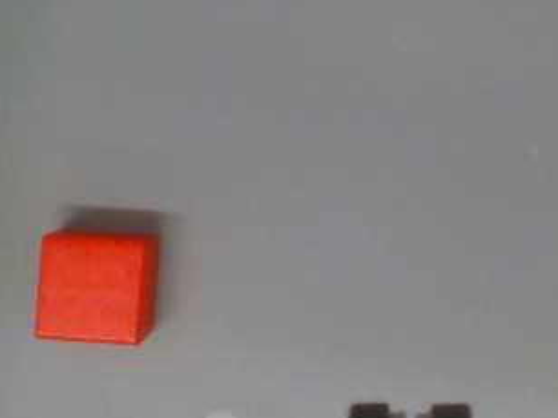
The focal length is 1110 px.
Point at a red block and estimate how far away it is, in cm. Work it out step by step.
Position in the image: (97, 280)
Opposite edges: (38, 282), (153, 291)
Size in the image = √((153 - 38)² + (291 - 282)²) = 115 px
Actual size ≈ 4.7 cm
Depth = focal length · actual size / size in the image = 1110 · 4.7 / 115 = 45.4 cm
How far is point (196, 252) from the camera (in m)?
0.489
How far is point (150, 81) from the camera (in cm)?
48.9
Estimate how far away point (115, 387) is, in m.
0.491
